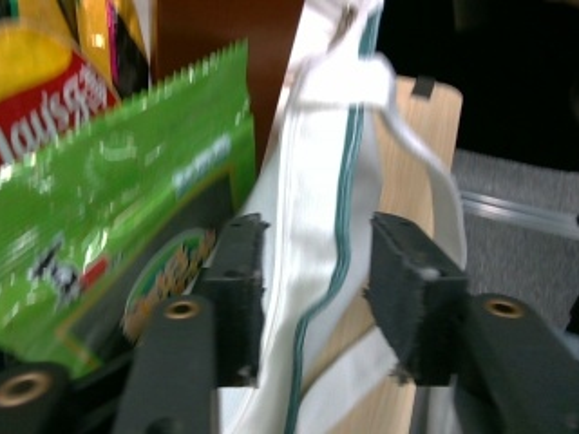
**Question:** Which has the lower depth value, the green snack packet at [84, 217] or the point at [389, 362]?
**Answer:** The green snack packet at [84, 217] is nearer the lens.

